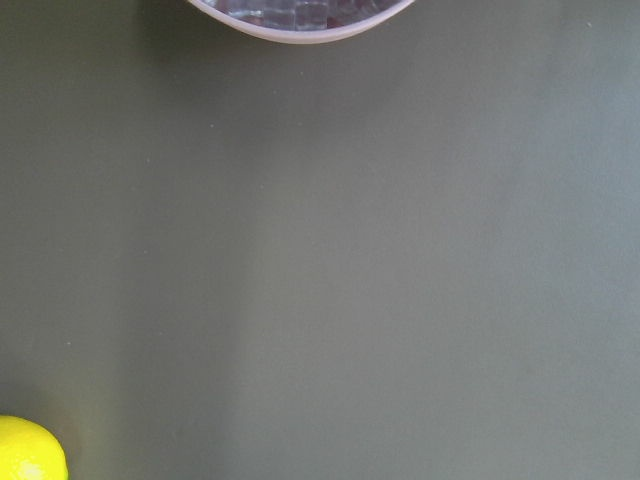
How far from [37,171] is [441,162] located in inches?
12.05

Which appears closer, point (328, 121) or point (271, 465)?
point (328, 121)

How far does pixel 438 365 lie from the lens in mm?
370

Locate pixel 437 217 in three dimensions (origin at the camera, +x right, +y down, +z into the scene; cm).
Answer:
(8.9, -1.6, 35.6)

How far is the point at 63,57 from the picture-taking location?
34.0 centimetres

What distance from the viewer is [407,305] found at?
0.36 metres

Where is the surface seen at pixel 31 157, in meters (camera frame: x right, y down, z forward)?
(-0.219, -0.061, 0.348)

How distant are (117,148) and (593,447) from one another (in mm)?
449

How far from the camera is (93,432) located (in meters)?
0.38

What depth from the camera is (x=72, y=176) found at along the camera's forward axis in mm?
350

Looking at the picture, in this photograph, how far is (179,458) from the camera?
378 mm

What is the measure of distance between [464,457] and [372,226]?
206 millimetres

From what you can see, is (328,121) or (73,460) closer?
(328,121)

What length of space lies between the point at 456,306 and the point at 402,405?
9.2cm

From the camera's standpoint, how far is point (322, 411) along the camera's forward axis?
14.72 inches

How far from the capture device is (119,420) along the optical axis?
37.4 centimetres

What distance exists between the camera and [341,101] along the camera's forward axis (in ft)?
1.13

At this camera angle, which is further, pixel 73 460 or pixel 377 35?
pixel 73 460

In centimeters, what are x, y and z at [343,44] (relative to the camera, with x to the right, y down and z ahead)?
(1.6, -14.3, 34.0)

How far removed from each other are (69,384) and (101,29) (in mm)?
275

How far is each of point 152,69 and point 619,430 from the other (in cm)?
46.7
